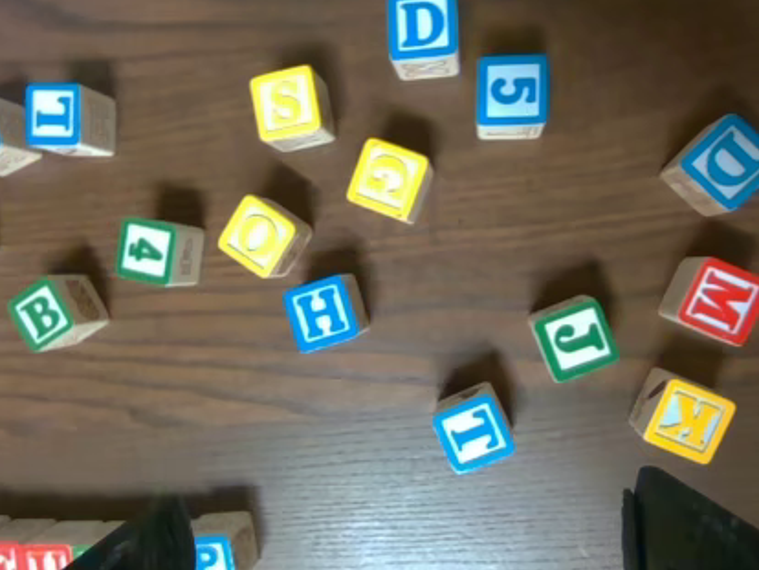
In the camera image, the yellow cube at column 393, row 171 is absent from which side of the block at column 726, row 162: right or left? Answer: right
To widen the gap between the yellow cube at column 393, row 171 and the block at column 726, row 162 by moving only the block at column 726, row 162, should it be shoved right or left in the image? Answer: right
